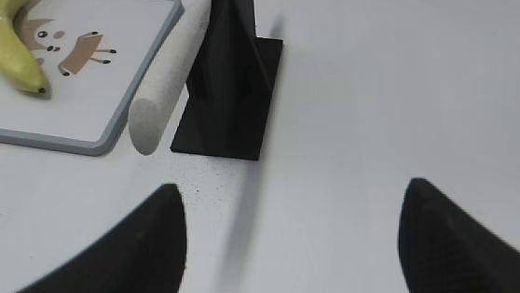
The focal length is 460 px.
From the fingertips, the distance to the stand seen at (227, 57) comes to 27.2 centimeters.
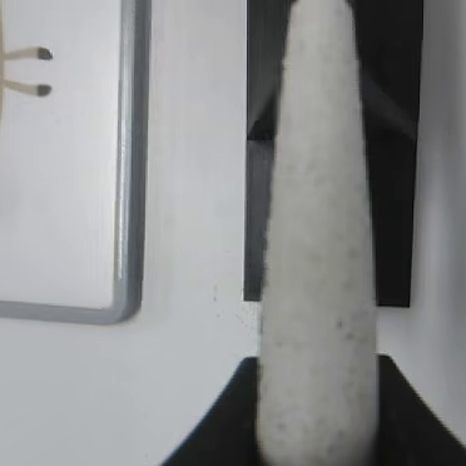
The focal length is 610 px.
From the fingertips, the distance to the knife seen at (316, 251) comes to 4.4 centimeters.
